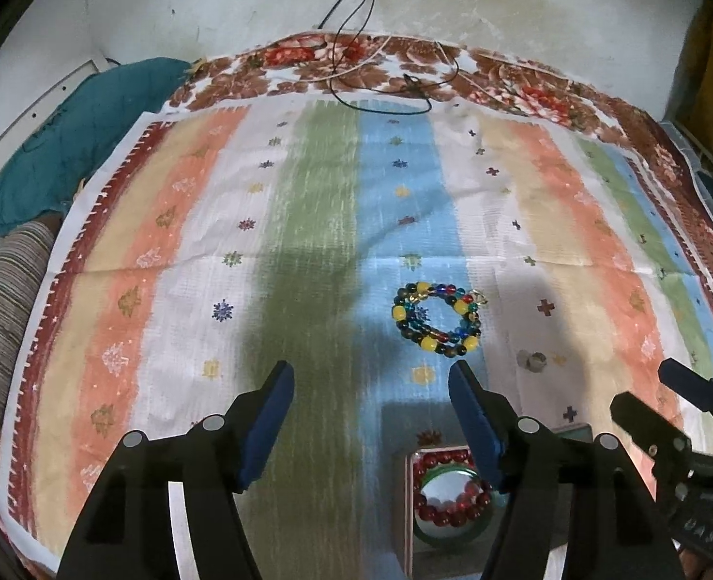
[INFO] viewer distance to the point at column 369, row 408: 23 centimetres
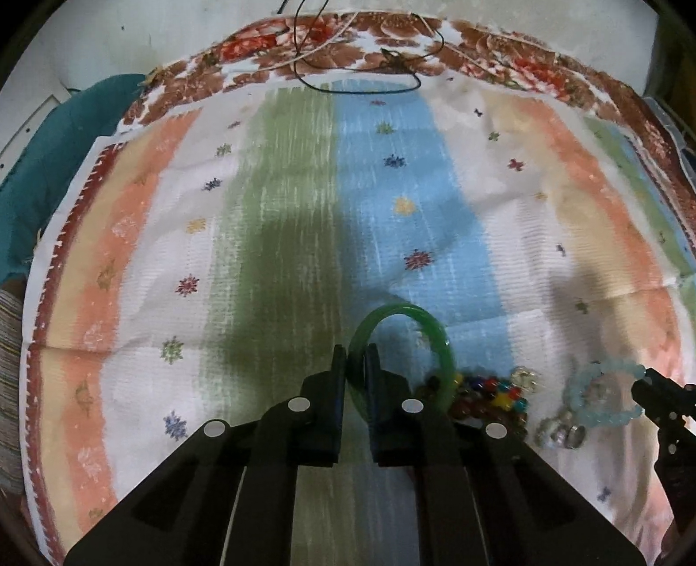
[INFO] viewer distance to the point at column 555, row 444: 13 centimetres
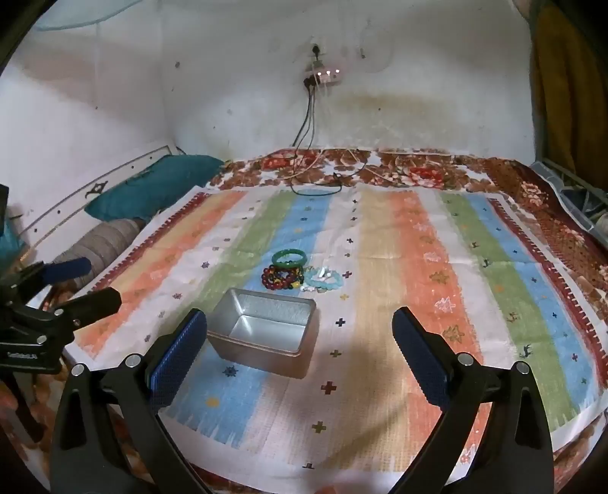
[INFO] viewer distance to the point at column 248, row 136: 111 centimetres
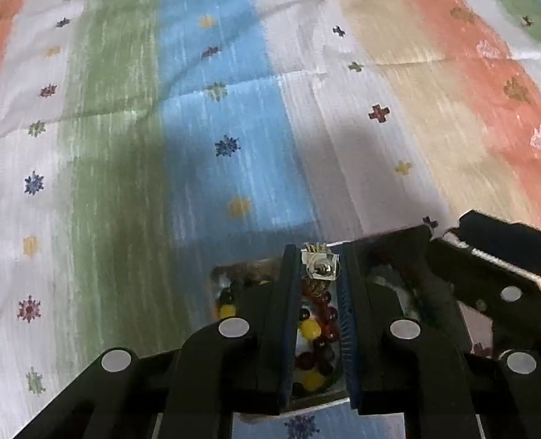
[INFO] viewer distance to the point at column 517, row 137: 33 centimetres
